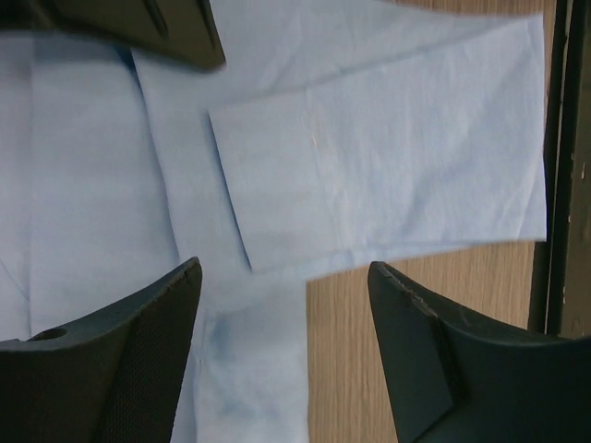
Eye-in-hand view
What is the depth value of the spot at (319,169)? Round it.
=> Approximately 23 centimeters.
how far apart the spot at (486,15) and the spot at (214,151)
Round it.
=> Approximately 20 centimeters.
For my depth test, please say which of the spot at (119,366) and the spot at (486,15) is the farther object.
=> The spot at (486,15).
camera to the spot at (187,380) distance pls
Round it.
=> Approximately 21 centimeters.
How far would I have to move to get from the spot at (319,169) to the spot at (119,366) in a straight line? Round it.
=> Approximately 17 centimeters.
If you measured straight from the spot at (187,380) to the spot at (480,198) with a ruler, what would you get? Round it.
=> Approximately 22 centimeters.
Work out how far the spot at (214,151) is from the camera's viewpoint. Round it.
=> Approximately 21 centimeters.
